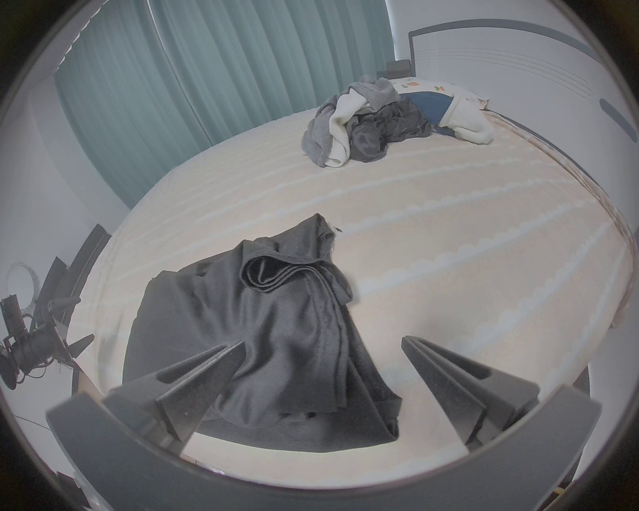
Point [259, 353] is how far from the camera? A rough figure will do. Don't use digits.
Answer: Twelve centimetres
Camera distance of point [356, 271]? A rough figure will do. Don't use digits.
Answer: Sixteen centimetres
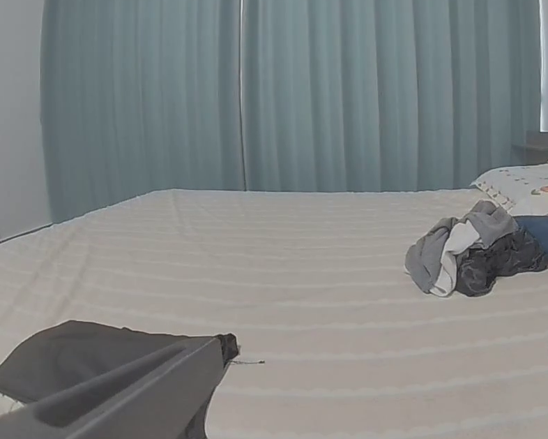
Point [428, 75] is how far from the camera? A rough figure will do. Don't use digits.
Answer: One hundred seventy centimetres
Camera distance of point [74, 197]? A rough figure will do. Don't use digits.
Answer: Two hundred fifty-nine centimetres
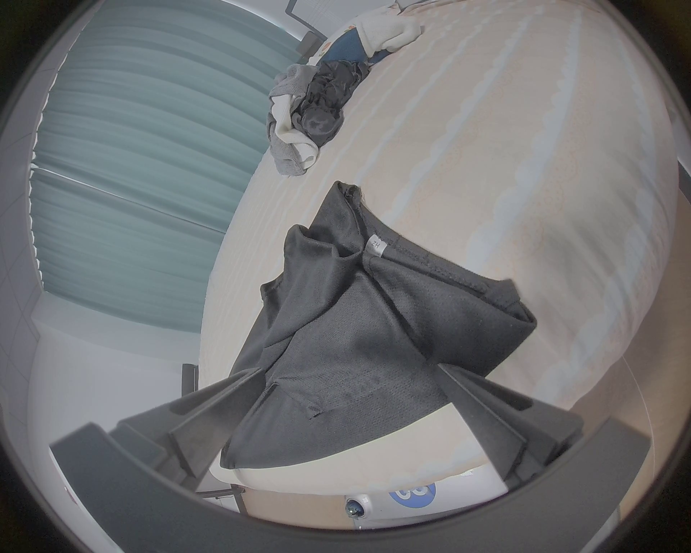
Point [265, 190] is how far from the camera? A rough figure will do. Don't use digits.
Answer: Fifty-five centimetres
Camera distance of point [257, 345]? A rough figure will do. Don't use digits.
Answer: Twenty-four centimetres
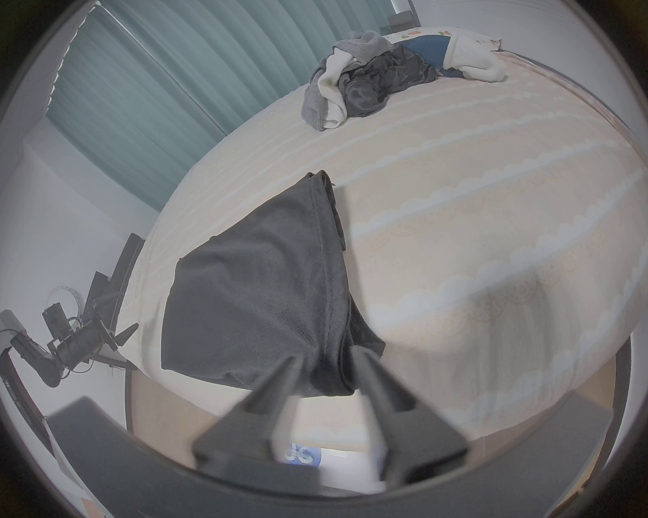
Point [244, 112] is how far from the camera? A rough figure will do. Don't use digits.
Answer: One hundred fifteen centimetres
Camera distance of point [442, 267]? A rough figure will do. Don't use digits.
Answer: Eleven centimetres
